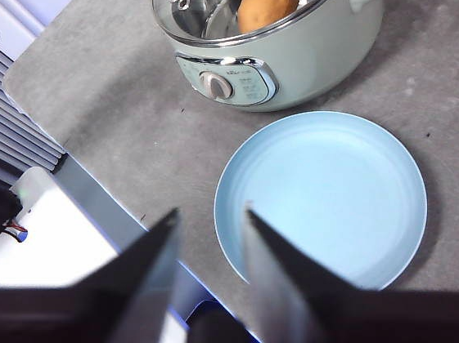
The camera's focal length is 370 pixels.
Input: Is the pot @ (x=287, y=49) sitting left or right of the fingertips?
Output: right
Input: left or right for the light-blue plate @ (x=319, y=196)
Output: right
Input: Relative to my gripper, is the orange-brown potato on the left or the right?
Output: right
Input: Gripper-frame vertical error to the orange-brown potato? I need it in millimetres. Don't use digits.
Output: seventy-five millimetres up
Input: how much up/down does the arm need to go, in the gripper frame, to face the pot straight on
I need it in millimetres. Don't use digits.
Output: thirty-two millimetres up
